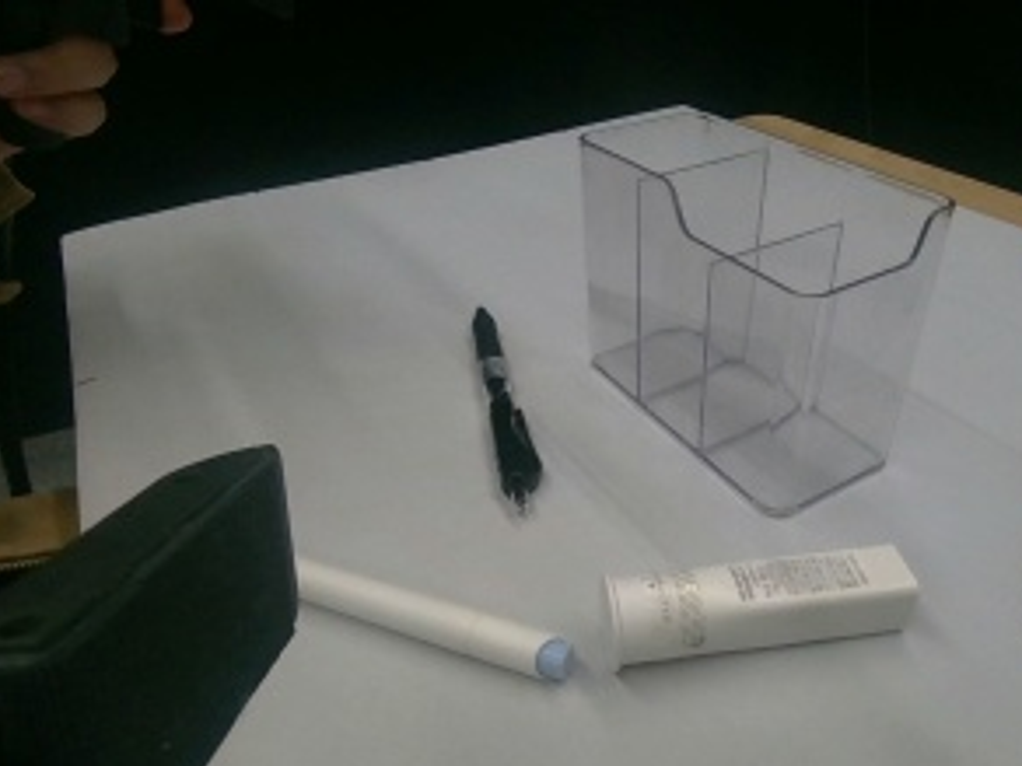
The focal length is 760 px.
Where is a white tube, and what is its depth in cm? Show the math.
Position in the image: (761, 599)
Edge pixels: (610, 623), (915, 585)
Size in pixels = sqrt((915 - 610)^2 + (623 - 585)^2) = 307 px
Real size ≈ 8.7 cm
Depth = focal length * real size / size in pixels = 760 * 8.7 / 307 = 21.5 cm
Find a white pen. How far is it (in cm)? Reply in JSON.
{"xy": [428, 617], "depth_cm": 22.1}
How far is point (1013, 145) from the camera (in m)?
1.49
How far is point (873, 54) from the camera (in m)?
1.36
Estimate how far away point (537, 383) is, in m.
0.34
